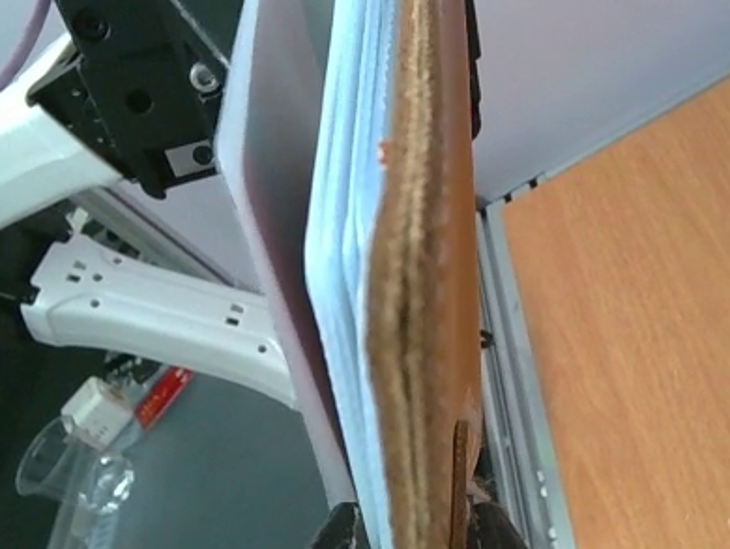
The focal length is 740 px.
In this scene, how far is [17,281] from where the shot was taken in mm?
460

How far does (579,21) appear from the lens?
2.168 ft

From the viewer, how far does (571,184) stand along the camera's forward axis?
66.5 centimetres

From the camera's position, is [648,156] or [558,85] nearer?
[648,156]

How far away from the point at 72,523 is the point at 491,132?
25.36 inches

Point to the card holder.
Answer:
(427,210)

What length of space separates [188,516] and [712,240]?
0.548 m

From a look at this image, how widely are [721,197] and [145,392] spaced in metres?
0.692

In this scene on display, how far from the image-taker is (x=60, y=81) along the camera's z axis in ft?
0.976

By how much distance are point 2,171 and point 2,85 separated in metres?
0.041

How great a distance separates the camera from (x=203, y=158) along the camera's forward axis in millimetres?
212

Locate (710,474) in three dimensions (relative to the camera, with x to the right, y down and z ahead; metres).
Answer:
(0.209, 0.121, 0.431)

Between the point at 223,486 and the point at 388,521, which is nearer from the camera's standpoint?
the point at 388,521

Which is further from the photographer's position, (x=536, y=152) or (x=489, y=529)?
(x=536, y=152)

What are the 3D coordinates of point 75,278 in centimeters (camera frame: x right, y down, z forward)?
(-18.0, 0.2, 47.1)

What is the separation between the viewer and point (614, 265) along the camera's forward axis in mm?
577

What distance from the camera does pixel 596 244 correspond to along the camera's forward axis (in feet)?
1.974

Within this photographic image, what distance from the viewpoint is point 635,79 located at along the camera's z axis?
699mm
